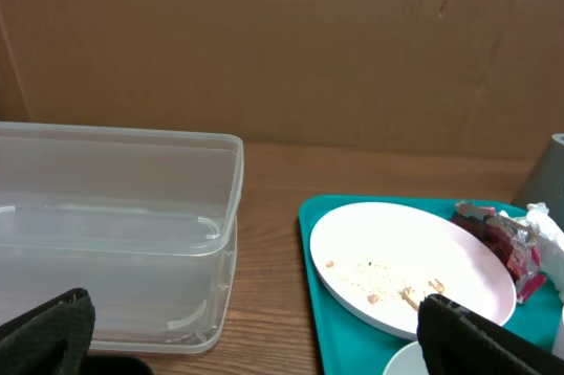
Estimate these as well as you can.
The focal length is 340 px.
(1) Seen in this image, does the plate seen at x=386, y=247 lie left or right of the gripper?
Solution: right
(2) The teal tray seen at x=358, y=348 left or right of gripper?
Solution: right
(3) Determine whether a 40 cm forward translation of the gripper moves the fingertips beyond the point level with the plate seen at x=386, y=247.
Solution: Yes
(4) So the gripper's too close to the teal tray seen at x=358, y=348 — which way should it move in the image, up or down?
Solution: up
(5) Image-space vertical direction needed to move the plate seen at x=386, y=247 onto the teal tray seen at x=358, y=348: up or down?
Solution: down
